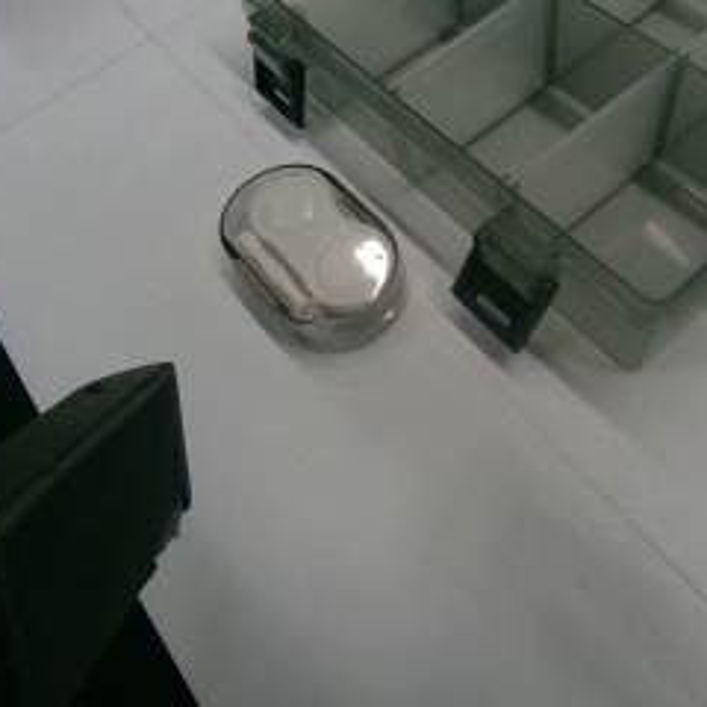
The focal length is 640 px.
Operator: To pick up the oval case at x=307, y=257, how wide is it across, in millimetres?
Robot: 39 millimetres
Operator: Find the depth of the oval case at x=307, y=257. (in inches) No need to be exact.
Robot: 7 inches
